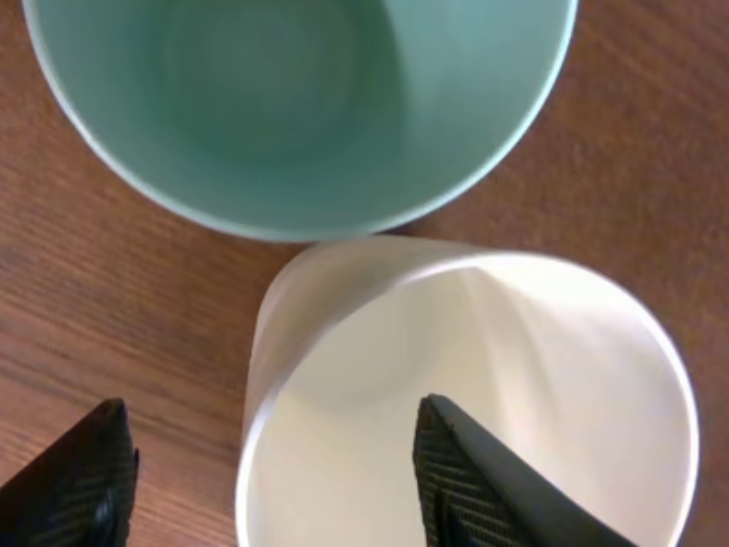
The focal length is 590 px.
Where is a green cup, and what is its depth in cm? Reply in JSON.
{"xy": [301, 42], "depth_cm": 16.4}
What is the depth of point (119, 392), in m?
0.172
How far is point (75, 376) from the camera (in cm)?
17.0
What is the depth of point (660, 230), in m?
0.185
